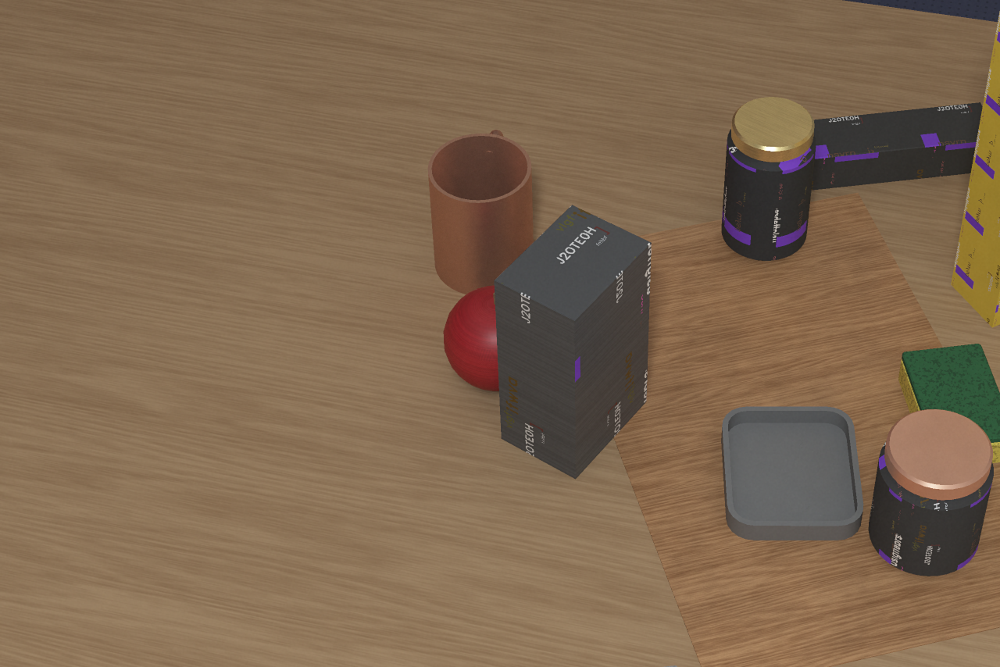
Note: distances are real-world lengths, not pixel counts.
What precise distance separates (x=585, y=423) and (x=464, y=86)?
0.448 m

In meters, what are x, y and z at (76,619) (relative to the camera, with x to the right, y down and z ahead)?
(-0.290, 0.196, 1.436)

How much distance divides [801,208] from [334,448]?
1.337 ft

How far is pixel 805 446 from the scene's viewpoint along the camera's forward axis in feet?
4.980

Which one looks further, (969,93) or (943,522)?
(969,93)

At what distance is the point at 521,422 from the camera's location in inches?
59.20

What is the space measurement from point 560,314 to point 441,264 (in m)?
0.263

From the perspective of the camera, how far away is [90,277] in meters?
1.666

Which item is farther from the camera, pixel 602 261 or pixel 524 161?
pixel 524 161

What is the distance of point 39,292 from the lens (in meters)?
1.657

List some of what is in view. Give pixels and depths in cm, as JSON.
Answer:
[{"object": "box", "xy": [573, 340], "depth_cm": 140.2}, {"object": "tray", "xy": [791, 473], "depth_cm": 150.1}]

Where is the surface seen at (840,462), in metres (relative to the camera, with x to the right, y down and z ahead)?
(0.245, 0.093, 1.506)

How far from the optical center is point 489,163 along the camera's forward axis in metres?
1.639

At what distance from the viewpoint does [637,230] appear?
168.5 cm

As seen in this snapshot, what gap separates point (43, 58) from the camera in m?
1.859

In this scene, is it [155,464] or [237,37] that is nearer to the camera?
[155,464]

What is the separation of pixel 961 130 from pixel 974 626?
47.1cm

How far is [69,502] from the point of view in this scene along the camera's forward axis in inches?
59.35
